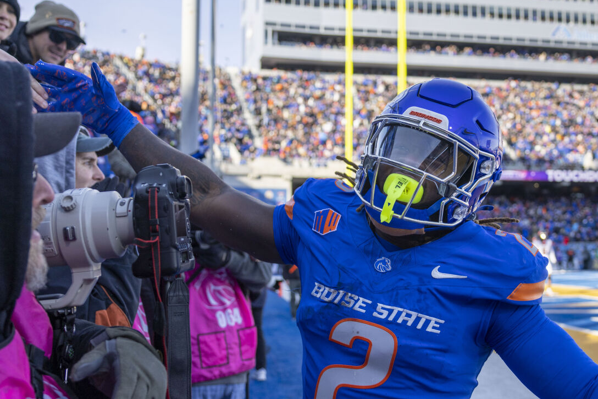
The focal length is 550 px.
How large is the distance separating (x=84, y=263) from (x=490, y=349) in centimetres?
115

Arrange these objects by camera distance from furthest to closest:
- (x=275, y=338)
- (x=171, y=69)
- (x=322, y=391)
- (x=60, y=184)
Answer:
(x=171, y=69)
(x=275, y=338)
(x=60, y=184)
(x=322, y=391)

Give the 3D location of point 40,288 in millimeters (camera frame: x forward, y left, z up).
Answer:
(1202, 533, -185)

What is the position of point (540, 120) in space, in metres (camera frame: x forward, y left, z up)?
(32.40, -14.91, 4.87)

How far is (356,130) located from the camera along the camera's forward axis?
97.9 feet

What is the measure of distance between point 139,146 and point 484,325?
50.8 inches

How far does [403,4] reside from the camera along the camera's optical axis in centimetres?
1068

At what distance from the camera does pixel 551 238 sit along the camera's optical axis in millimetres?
25737

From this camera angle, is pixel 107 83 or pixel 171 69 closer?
pixel 107 83

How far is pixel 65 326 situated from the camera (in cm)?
136

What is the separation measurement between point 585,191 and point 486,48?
1589 cm

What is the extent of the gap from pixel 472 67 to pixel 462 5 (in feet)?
18.1

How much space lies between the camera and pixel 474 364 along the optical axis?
1.55 meters

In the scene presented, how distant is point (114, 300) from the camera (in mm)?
1980

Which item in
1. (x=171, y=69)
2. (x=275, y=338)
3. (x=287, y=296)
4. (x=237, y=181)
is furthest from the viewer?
(x=171, y=69)

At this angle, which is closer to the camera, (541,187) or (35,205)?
(35,205)

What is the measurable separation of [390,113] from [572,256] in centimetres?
2493

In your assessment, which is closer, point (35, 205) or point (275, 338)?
point (35, 205)

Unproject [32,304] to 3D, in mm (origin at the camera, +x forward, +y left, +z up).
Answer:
(1244, 570, -227)

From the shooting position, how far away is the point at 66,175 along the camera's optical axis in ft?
6.48

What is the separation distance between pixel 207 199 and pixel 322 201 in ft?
1.44

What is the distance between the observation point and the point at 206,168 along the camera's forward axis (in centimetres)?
207

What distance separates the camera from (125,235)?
4.54 ft
